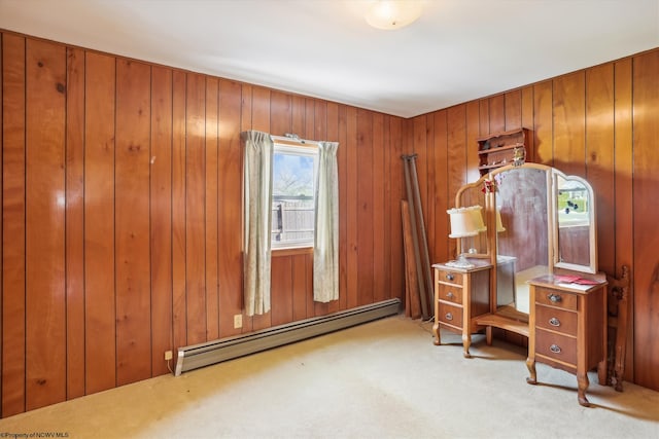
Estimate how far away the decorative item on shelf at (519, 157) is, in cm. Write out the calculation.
Edges: (519, 146), (518, 166)
True size: about 17.6 cm
Size in pixels = sqrt((519 - 518)^2 + (166 - 146)^2) = 20 px
Focal length: about 330 px
Depth = focal length * true size / size in pixels = 330 * 17.6 / 20 = 290.4 cm
